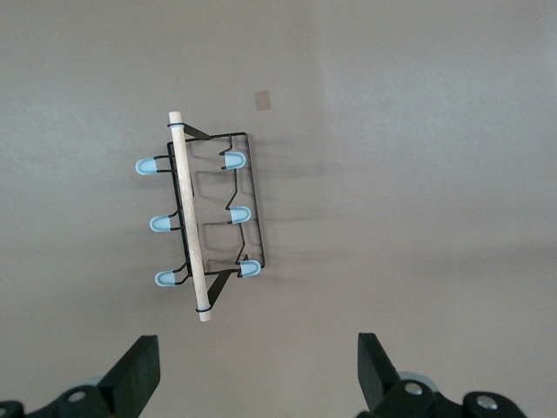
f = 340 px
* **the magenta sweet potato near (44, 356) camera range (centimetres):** not in view
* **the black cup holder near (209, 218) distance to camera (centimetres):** 56.7
